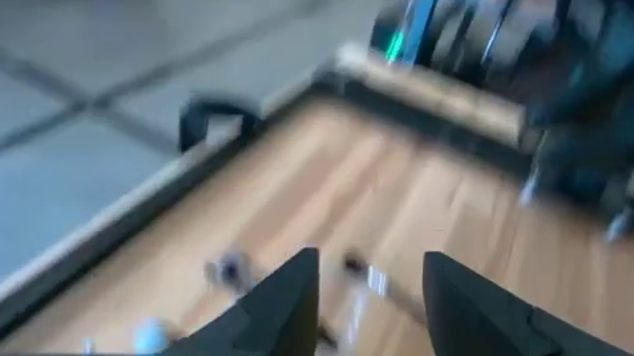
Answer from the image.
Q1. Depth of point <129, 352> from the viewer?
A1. about 30.7 cm

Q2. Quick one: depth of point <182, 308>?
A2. about 33.9 cm

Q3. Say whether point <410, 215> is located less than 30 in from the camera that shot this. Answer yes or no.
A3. yes

